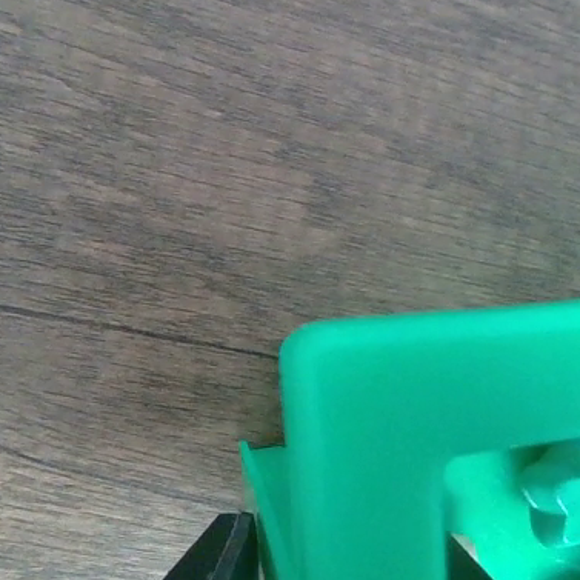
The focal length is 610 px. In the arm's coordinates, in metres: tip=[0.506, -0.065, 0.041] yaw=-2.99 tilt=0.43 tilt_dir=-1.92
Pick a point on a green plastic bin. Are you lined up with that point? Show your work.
Green plastic bin: at (419, 413)
Where the gripper would land: (325, 546)
Gap right in the picture: about 0.002 m
Gap up in the picture: about 0.028 m
Picture right, in the arm's axes = (cos(yaw), sin(yaw)) = (cos(-2.99), sin(-2.99)) = (-0.989, -0.151)
Picture up, in the arm's axes = (-sin(yaw), cos(yaw)) = (0.151, -0.989)
Move = gap right * picture right + gap up * picture up = 0.002 * (-0.989, -0.151) + 0.028 * (0.151, -0.989) = (0.002, -0.028) m
Goal = tip + move = (0.506, -0.065) + (0.002, -0.028) = (0.508, -0.093) m
Distance to move = sqrt(0.002^2 + (-0.028)^2) = 0.028 m
Lined up (within 0.02 m)? 0.028 >= 0.02, so no
